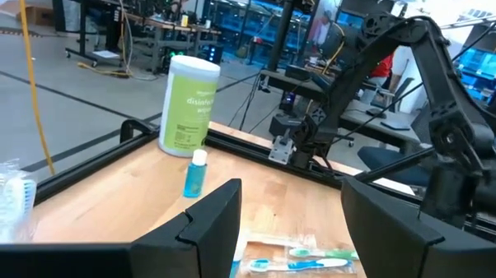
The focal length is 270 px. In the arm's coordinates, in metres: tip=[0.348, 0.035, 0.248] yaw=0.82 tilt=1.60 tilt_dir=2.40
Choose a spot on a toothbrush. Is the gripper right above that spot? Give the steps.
Toothbrush: at (260, 266)
Where the gripper would land: below the picture
Error right in the picture ≈ 0.045 m
Error up in the picture ≈ 0.213 m
Picture right, in the arm's axes = (cos(yaw), sin(yaw)) = (cos(0.82), sin(0.82)) = (0.682, 0.731)
Picture up, in the arm's axes = (-sin(yaw), cos(yaw)) = (-0.731, 0.682)
Move = error right × picture right + error up × picture up = 0.045 × (0.682, 0.731) + 0.213 × (-0.731, 0.682) = (-0.125, 0.178) m
New position = tip + move = (0.348, 0.035) + (-0.125, 0.178) = (0.223, 0.213) m
Length of the move = √((-0.125)² + 0.178²) = 0.218 m
Lined up (within 0.02 m)? 0.218 ≥ 0.02, so no
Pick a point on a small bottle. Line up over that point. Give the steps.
Small bottle: at (194, 179)
Where the gripper would land: below the picture
Error right in the picture ≈ -0.091 m
Error up in the picture ≈ 0.332 m
Picture right, in the arm's axes = (cos(yaw), sin(yaw)) = (cos(0.82), sin(0.82)) = (0.682, 0.731)
Picture up, in the arm's axes = (-sin(yaw), cos(yaw)) = (-0.731, 0.682)
Move = error right × picture right + error up × picture up = -0.091 × (0.682, 0.731) + 0.332 × (-0.731, 0.682) = (-0.305, 0.160) m
New position = tip + move = (0.348, 0.035) + (-0.305, 0.160) = (0.043, 0.195) m
Length of the move = √((-0.305)² + 0.160²) = 0.344 m
Already lined up (within 0.02 m)? 0.344 ≥ 0.02, so no
